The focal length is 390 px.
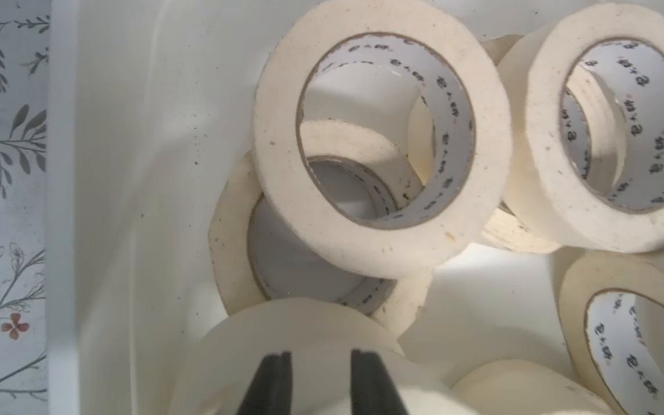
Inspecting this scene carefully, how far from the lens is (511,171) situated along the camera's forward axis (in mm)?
193

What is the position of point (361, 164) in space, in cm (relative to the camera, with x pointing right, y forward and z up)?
(1.5, 20.1, 2.2)

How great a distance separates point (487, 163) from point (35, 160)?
0.757 feet

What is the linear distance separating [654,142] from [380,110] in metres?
0.15

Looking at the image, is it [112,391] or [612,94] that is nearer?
[112,391]

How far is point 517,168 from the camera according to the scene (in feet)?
0.62

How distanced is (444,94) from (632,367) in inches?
7.44

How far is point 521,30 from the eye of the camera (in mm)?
257

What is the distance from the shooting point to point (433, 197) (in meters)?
0.19

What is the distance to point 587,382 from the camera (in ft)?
0.85

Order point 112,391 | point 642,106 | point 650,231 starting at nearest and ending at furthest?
point 112,391, point 650,231, point 642,106

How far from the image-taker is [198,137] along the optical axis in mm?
218

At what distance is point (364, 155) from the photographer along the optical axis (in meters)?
0.20

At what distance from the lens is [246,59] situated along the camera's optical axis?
8.72 inches

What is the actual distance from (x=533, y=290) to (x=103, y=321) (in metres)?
0.24

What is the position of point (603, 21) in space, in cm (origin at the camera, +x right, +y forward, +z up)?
(13.3, 18.7, 8.6)

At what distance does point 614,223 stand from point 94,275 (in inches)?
8.77

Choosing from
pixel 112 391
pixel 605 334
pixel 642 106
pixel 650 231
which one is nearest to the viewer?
pixel 112 391

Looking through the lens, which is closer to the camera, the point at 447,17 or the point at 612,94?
the point at 447,17

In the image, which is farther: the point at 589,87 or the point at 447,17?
the point at 589,87

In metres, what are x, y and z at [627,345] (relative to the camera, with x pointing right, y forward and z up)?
(0.172, 0.250, -0.073)

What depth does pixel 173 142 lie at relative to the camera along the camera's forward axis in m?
0.22

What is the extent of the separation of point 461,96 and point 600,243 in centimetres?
9.1
